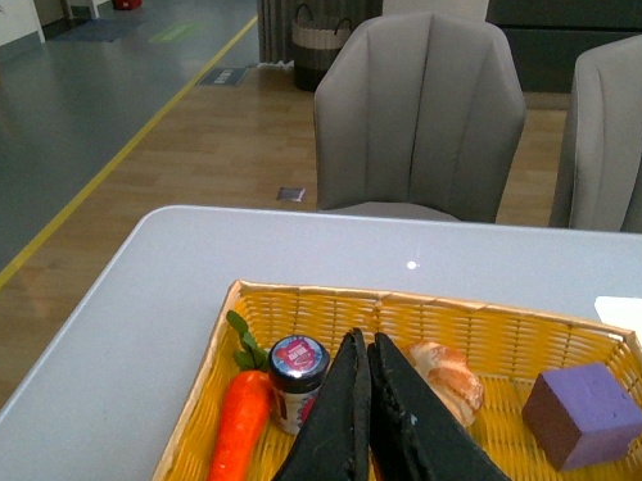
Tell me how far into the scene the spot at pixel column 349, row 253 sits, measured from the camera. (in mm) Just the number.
695
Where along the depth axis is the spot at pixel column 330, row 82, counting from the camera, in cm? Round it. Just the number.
100
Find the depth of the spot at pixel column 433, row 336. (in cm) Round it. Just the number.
50
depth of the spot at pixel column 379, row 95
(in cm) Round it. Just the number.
103
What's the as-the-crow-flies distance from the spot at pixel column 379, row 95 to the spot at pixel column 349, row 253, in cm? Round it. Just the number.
46
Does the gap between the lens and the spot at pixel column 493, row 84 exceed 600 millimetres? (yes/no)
Yes.
